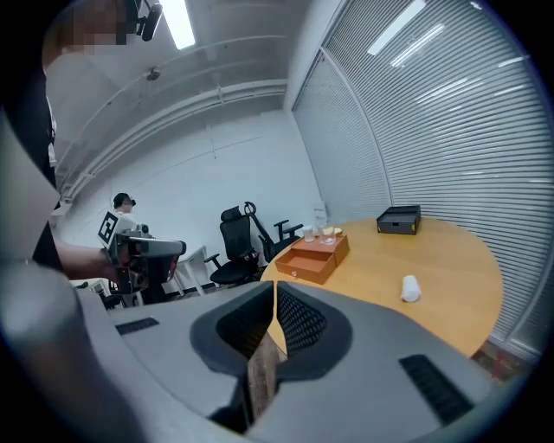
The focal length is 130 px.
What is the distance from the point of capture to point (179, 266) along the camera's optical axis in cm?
182.5

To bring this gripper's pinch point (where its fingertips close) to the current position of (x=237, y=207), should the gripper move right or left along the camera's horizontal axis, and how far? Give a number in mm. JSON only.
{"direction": "left", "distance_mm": 534}

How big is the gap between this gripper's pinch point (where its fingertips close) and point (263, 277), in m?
0.517

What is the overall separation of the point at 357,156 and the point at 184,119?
9.072ft

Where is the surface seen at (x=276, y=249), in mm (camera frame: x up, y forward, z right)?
(-376, 1502, -10)

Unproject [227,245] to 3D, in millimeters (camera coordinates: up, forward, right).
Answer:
(-386, 1729, -700)

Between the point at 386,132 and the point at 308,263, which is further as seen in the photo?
the point at 386,132

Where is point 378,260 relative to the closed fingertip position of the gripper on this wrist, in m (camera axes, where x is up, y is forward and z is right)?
(-0.109, 0.305, 0.393)

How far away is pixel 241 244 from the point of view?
1671 millimetres

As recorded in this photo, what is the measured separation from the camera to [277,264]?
567 mm

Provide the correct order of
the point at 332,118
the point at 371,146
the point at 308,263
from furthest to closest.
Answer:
the point at 332,118 → the point at 371,146 → the point at 308,263

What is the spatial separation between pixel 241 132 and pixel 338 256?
2266 millimetres

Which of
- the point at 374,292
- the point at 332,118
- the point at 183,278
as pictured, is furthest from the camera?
the point at 183,278

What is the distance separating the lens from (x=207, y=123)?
179.5 cm

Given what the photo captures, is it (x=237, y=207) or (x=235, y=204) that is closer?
(x=237, y=207)

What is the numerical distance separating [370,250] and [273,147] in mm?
2010

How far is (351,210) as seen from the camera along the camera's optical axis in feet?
4.373

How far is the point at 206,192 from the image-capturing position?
186.4 cm

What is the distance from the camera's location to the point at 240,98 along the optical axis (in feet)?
4.960

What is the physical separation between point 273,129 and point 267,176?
0.844m

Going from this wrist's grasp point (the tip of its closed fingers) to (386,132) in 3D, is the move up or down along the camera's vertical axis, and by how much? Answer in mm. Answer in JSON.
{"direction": "up", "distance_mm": 640}

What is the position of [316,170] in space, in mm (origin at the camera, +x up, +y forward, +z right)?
(677, 1782, 562)

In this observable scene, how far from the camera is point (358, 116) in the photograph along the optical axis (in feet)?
2.618

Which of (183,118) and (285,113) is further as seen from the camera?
(285,113)

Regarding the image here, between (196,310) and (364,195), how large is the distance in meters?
1.370

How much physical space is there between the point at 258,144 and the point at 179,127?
1.504 m

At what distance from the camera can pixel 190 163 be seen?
1.802 m
